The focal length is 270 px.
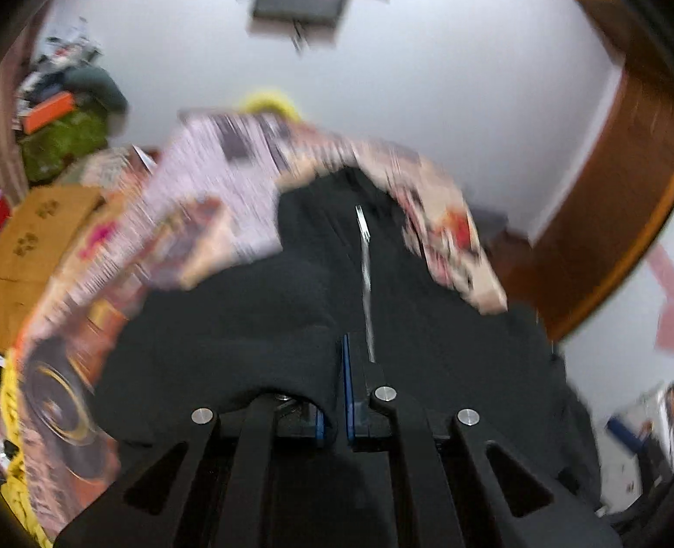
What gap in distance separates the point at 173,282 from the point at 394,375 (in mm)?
294

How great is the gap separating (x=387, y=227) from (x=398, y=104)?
3.692 ft

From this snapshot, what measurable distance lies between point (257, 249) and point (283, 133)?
0.36 metres

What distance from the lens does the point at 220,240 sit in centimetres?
36.6

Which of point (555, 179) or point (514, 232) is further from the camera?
point (514, 232)

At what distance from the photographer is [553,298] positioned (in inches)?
58.02

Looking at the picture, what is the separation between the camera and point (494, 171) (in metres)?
1.41

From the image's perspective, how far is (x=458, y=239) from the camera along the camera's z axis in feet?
1.86

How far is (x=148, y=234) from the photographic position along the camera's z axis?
343 millimetres

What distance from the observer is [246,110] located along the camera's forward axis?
1104 millimetres

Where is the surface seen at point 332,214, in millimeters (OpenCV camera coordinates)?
(-5, -79, 350)

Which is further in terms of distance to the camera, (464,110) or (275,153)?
(464,110)

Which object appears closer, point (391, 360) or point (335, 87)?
point (391, 360)

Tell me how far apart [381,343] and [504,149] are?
1.66 meters

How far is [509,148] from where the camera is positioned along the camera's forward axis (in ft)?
4.21

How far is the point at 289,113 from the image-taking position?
3.755 ft

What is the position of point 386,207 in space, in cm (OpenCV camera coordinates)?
(8.0, -10.7, 41.8)
